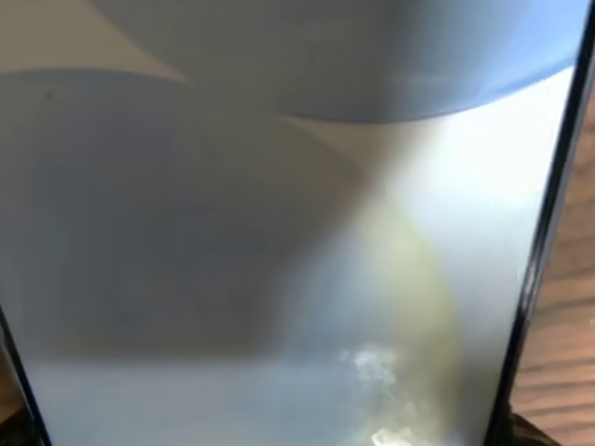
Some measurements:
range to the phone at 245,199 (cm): 7
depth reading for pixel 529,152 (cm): 6
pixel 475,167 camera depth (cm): 7
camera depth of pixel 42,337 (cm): 7
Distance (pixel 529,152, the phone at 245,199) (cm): 3
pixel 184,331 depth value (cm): 7
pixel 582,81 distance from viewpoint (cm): 6
